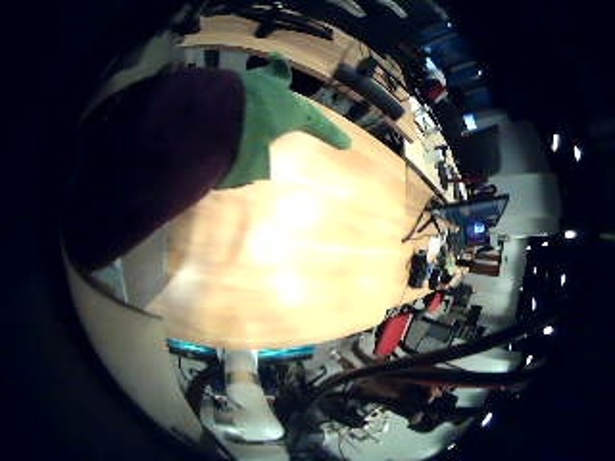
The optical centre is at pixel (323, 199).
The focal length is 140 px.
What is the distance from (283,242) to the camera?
336 millimetres

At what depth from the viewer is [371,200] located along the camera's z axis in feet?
1.584

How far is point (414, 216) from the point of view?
71.2 centimetres

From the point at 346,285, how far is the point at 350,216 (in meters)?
0.219

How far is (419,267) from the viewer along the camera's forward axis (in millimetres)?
647

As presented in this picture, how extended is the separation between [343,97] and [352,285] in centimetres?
144.1

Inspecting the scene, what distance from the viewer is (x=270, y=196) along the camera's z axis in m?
0.326

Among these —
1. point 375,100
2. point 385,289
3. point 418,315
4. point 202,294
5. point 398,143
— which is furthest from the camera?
point 398,143

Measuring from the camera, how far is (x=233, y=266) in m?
0.278

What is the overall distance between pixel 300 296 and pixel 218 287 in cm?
20.9

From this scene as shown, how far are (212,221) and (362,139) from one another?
20.40 inches

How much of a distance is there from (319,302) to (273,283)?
153 mm

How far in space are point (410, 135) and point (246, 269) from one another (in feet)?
2.603

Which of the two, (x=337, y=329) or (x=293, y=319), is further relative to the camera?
(x=337, y=329)

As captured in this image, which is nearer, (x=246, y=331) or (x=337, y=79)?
(x=246, y=331)

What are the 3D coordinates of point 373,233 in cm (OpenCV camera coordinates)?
(17.6, 8.1, 48.1)

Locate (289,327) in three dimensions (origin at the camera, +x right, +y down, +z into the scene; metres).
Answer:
(-0.094, 0.328, 0.326)

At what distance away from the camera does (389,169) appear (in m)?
0.542

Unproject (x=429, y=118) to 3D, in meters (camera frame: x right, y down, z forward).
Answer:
(1.008, -0.871, 1.007)

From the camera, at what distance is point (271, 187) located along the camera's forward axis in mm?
328

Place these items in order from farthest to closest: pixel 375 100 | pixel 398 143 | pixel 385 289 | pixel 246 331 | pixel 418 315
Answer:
pixel 398 143
pixel 418 315
pixel 385 289
pixel 375 100
pixel 246 331

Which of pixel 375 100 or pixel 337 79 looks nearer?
pixel 337 79

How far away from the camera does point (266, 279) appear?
0.310 m
